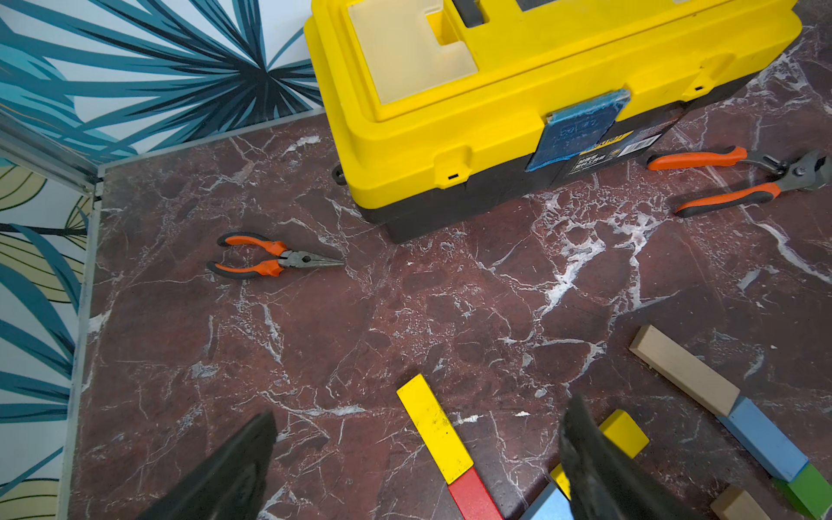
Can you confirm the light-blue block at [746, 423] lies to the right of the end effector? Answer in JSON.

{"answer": true}

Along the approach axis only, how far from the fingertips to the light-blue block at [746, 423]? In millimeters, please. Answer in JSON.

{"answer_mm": 112}

